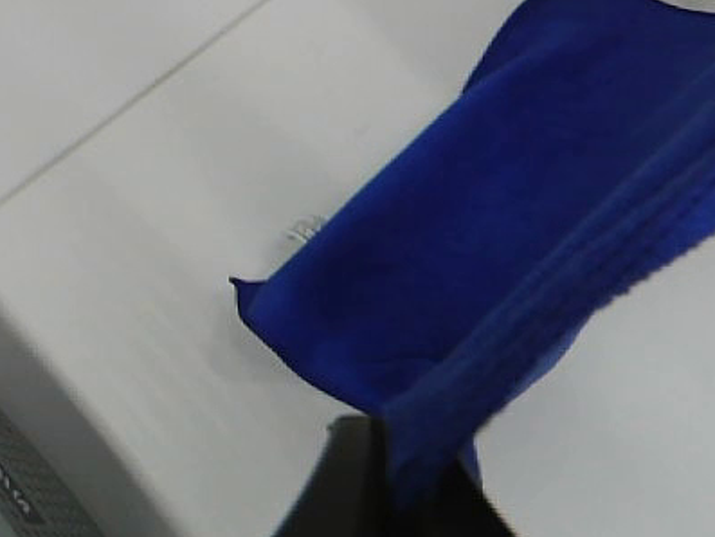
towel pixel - (530, 199)
